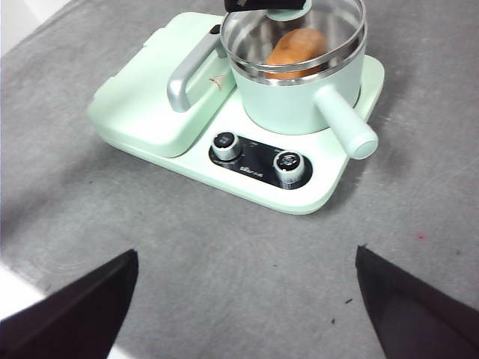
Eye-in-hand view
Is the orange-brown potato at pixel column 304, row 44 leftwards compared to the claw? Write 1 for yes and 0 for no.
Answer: 0
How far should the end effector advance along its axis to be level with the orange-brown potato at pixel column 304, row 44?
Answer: 300 mm along the approach axis.
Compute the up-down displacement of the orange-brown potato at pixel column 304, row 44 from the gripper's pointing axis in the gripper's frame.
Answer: Move 75 mm up.
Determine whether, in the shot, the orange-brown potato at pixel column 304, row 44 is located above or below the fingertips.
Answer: In the shot, the orange-brown potato at pixel column 304, row 44 is above the fingertips.
